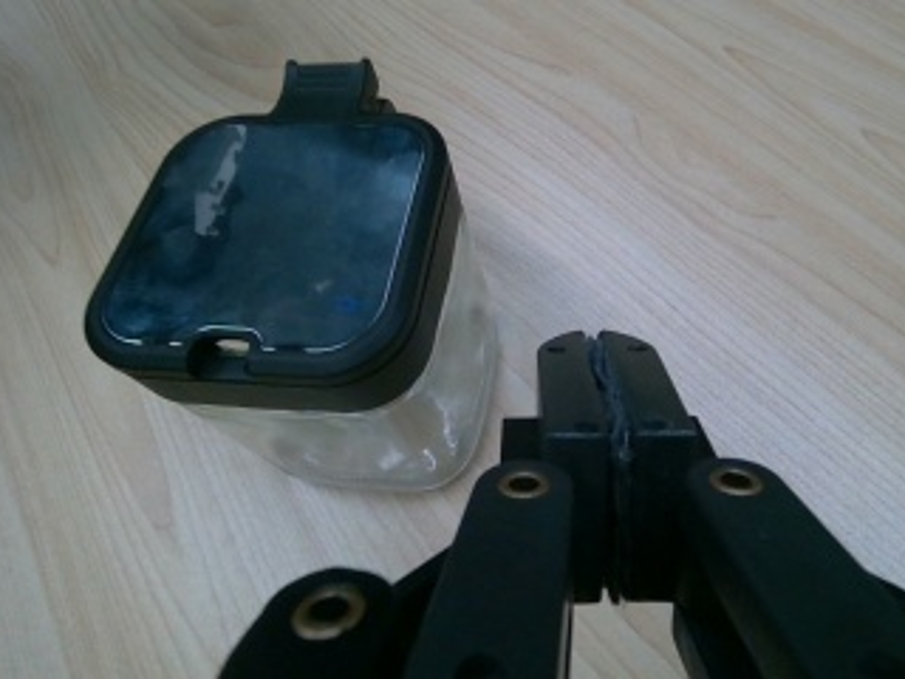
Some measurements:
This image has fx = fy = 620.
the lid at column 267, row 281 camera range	13 cm
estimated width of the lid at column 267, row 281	7 cm
